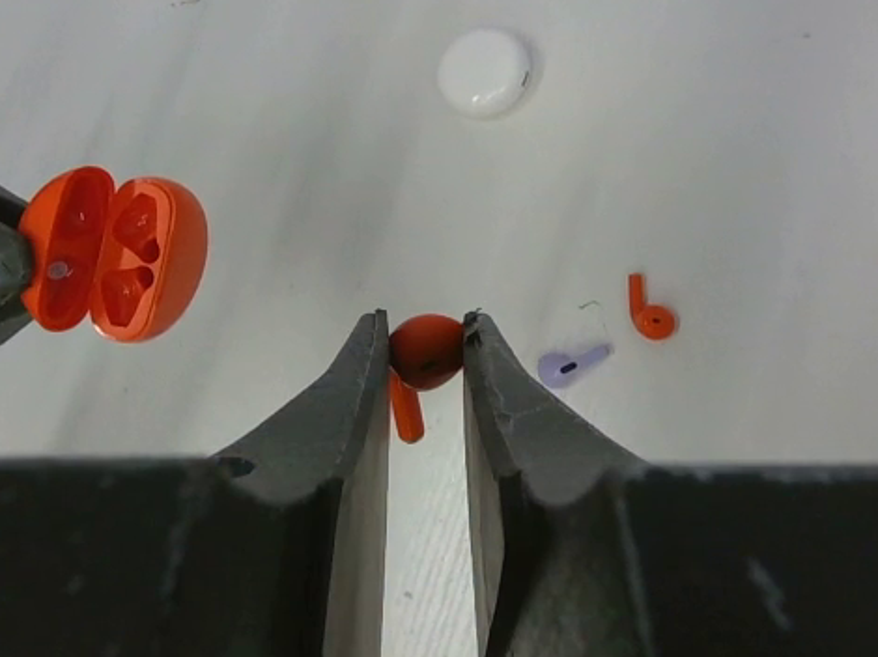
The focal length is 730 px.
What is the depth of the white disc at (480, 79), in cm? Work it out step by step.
Actual span ≈ 4.8 cm
Edge pixels: (462, 113), (507, 32)
Span in the image = √((507 - 462)² + (113 - 32)²) = 93 px
Depth = focal length × actual span / span in the image = 730 × 4.8 / 93 = 37.7 cm
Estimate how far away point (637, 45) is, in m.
0.360
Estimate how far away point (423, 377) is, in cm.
14.3
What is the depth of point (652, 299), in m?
0.325
